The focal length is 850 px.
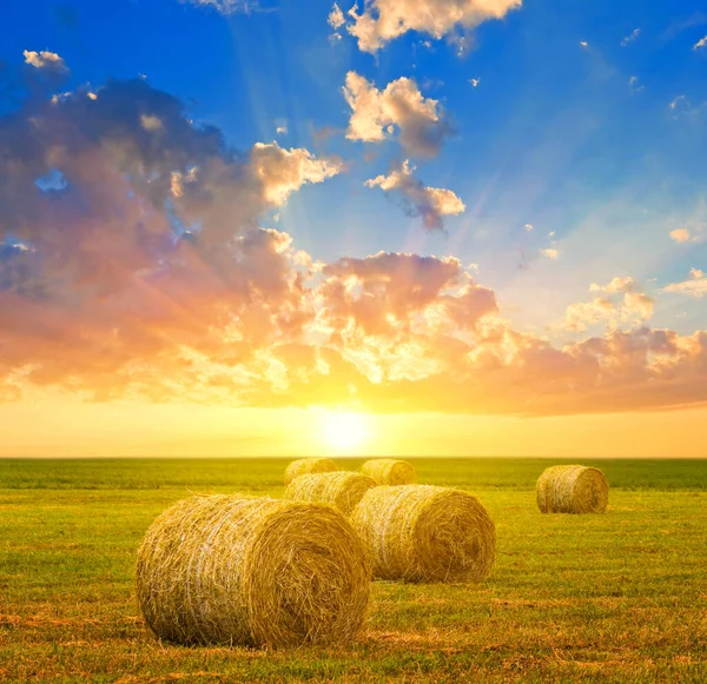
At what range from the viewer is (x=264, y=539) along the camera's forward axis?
35.4 feet

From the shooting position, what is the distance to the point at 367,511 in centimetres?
1705

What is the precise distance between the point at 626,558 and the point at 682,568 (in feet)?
5.08

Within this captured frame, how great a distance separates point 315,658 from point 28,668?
10.3 ft

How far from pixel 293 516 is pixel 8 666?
12.4 feet

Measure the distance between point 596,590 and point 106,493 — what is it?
32.6 metres

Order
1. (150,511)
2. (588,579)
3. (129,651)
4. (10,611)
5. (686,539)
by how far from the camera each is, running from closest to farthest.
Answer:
(129,651)
(10,611)
(588,579)
(686,539)
(150,511)

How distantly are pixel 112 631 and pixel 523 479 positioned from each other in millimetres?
54344

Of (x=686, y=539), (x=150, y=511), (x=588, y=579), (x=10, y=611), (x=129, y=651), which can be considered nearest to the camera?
(x=129, y=651)

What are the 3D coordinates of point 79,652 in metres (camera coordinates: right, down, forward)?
(-3.18, 3.61, 9.90)

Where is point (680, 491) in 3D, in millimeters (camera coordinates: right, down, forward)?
(18502, 8467, 48219)

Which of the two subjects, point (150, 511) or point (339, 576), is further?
point (150, 511)

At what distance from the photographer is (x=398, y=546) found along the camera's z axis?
16.2 meters

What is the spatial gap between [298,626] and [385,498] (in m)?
6.56

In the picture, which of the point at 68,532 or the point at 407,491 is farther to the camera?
the point at 68,532

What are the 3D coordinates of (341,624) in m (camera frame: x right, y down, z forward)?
(-0.16, 3.68, 11.09)

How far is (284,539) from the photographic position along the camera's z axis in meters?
11.0

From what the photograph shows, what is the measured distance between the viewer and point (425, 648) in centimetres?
1023

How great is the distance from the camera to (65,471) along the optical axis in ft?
243

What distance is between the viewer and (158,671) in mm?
9008

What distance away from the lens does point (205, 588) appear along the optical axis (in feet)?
34.0

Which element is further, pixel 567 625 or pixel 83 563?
pixel 83 563

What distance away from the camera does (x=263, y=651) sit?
10055 mm
